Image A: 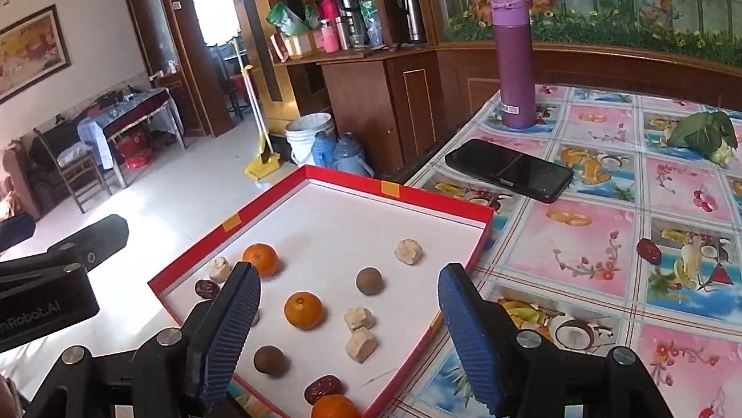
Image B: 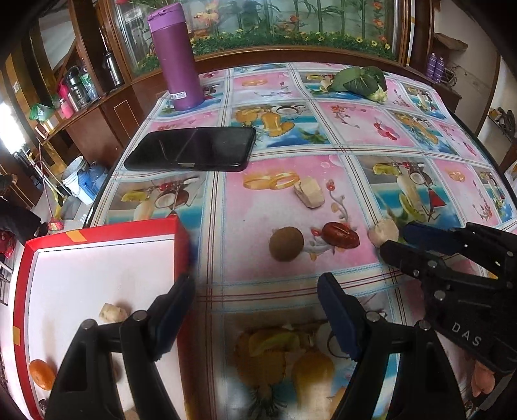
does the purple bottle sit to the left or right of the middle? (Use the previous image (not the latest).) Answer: right
